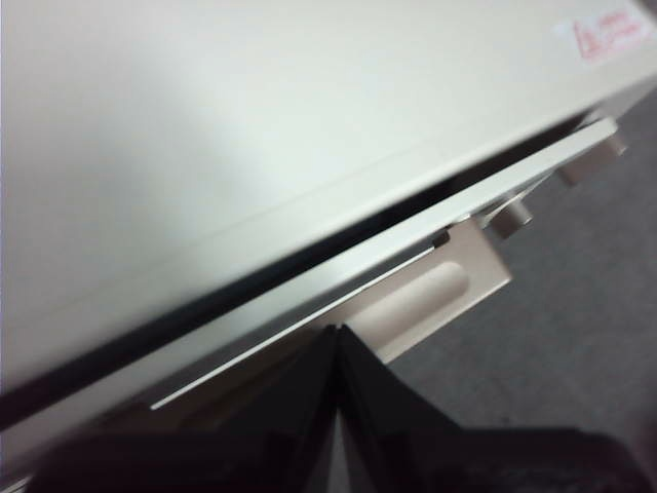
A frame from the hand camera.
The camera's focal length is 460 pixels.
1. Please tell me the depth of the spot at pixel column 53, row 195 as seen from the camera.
approximately 0.095 m
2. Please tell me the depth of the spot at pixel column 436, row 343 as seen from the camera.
approximately 0.341 m
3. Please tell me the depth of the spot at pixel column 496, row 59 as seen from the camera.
approximately 0.136 m
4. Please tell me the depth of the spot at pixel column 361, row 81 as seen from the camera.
approximately 0.123 m
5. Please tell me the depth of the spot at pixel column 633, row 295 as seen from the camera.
approximately 0.397 m
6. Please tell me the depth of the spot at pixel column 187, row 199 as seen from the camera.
approximately 0.101 m
